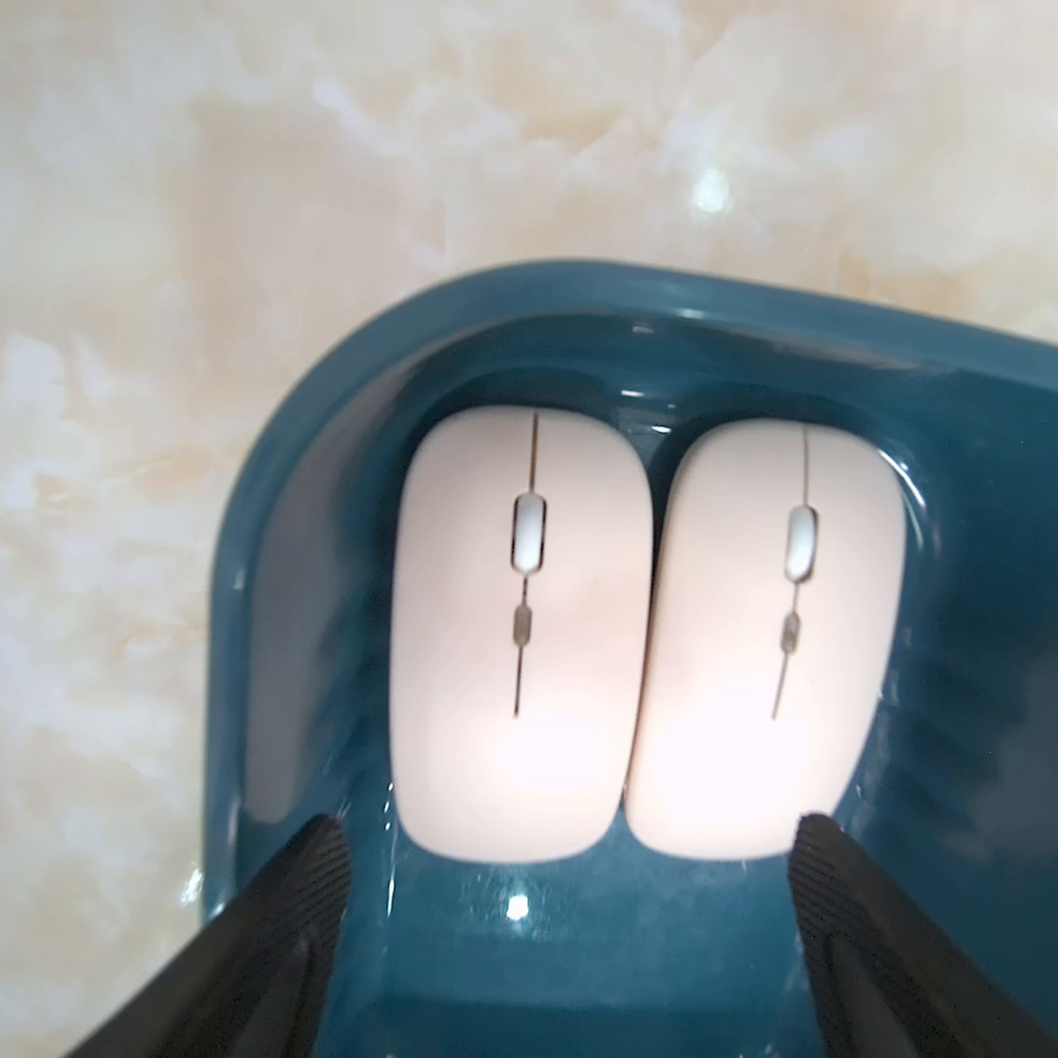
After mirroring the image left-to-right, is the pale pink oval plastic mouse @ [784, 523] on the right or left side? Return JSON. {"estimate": "left"}
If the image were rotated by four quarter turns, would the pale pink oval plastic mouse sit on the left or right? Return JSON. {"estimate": "right"}
